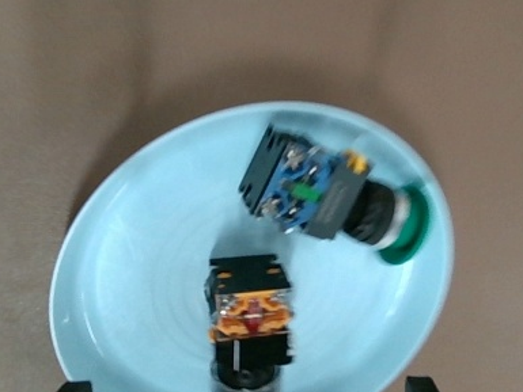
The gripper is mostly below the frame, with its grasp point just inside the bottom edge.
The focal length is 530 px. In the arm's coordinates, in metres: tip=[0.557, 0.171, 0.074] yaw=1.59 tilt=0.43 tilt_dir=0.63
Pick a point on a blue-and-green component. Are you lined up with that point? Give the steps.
Blue-and-green component: pixel (323, 193)
Spot straight below the gripper: (215, 258)
Error right in the picture ≈ 0.043 m
Error up in the picture ≈ 0.036 m
Picture right, in the arm's axes = (cos(yaw), sin(yaw)) = (cos(1.59), sin(1.59)) = (-0.019, 1.000)
Picture up, in the arm's axes = (-sin(yaw), cos(yaw)) = (-1.000, -0.019)
Move = error right × picture right + error up × picture up = 0.043 × (-0.019, 1.000) + 0.036 × (-1.000, -0.019) = (-0.037, 0.042) m
Target = tip + move = (0.557, 0.171) + (-0.037, 0.042) = (0.520, 0.213) m
Length of the move = √((-0.037)² + 0.042²) = 0.056 m
Lined up (within 0.02 m)? 0.056 ≥ 0.02, so no
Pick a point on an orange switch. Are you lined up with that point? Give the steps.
Orange switch: pixel (249, 328)
Spot straight below the gripper: (215, 258)
Error right in the picture ≈ 0.010 m
Error up in the picture ≈ -0.024 m
Picture right, in the arm's axes = (cos(yaw), sin(yaw)) = (cos(1.59), sin(1.59)) = (-0.019, 1.000)
Picture up, in the arm's axes = (-sin(yaw), cos(yaw)) = (-1.000, -0.019)
Move = error right × picture right + error up × picture up = 0.010 × (-0.019, 1.000) + (-0.024) × (-1.000, -0.019) = (0.024, 0.010) m
Target = tip + move = (0.557, 0.171) + (0.024, 0.010) = (0.581, 0.181) m
Length of the move = √(0.024² + 0.010²) = 0.026 m
Lined up (within 0.02 m)? 0.026 ≥ 0.02, so no
